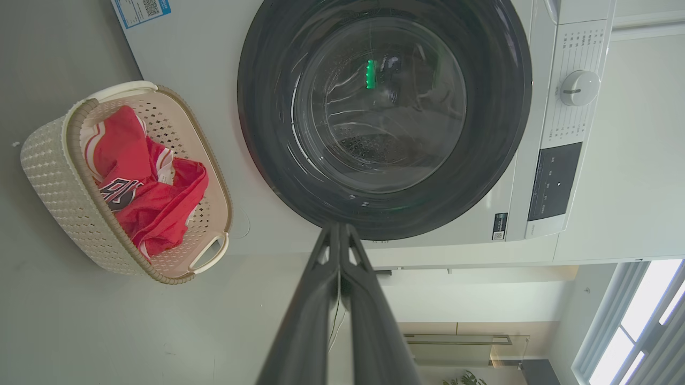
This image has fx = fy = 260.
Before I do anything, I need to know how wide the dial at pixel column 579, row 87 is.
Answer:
About 0.059 m.
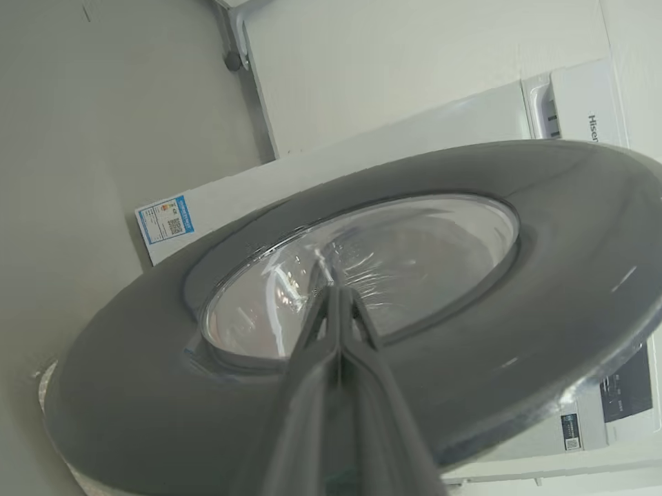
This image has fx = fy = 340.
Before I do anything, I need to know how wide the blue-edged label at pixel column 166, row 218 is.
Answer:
About 0.070 m.
